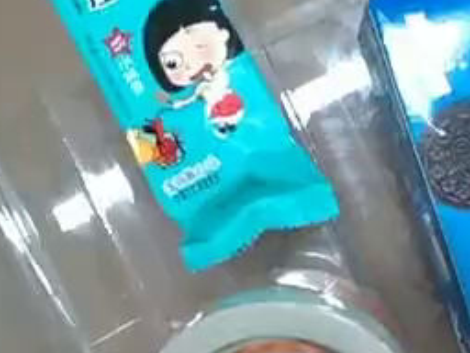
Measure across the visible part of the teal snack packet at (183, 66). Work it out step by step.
True span ≈ 4.5 cm
Edge pixels: (109, 104), (240, 38)
Apparent span = √((240 - 109)² + (104 - 38)²) = 147 px
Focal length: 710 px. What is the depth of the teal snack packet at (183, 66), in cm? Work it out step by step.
Depth = focal length × true span / apparent span = 710 × 4.5 / 147 = 21.7 cm
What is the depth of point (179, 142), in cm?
21.8
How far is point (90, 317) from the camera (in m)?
0.346
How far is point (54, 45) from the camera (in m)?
0.335
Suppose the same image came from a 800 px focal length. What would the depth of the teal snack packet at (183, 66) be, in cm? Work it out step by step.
Depth = focal length × true span / apparent span = 800 × 4.5 / 147 = 24.5 cm
